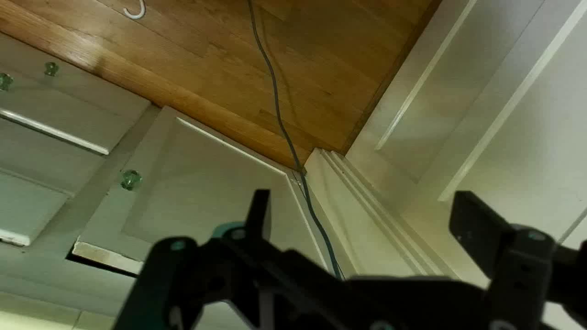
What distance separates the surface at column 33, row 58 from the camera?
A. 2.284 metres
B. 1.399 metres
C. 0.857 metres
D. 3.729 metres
C.
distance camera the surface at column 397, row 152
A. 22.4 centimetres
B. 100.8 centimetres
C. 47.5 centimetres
B.
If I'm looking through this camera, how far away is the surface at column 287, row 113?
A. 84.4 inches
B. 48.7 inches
B.
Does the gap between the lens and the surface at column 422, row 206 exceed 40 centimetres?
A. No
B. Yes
B.
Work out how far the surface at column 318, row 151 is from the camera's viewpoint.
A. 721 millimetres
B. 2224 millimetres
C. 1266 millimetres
C.
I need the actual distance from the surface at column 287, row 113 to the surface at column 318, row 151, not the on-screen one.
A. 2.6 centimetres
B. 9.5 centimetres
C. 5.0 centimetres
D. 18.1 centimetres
D.
